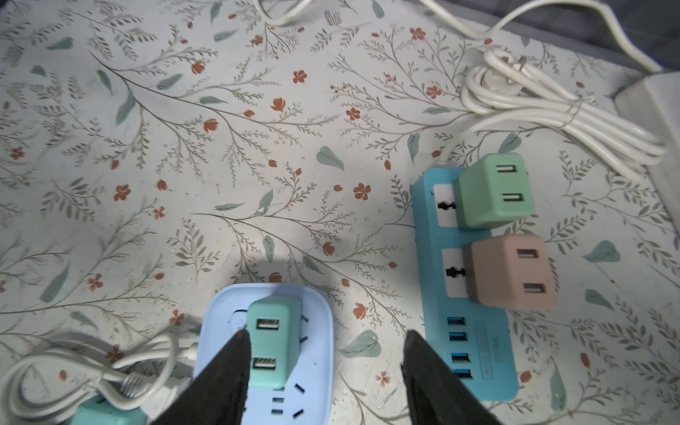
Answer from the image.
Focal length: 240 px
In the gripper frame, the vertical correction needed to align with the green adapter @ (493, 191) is 0.029m up.
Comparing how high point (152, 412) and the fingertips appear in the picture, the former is lower.
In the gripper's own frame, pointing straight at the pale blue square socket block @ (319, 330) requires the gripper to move down.
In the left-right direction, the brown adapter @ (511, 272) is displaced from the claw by 0.106m right.
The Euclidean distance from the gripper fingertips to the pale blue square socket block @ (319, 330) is 0.085m.
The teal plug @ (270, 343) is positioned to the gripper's left.
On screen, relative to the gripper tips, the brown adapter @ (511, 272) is higher.
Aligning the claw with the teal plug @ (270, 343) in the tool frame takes 0.030m left and 0.032m down.
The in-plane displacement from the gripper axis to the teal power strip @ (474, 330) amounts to 0.106m right and 0.063m down.
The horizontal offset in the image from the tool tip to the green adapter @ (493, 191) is 0.105m right.
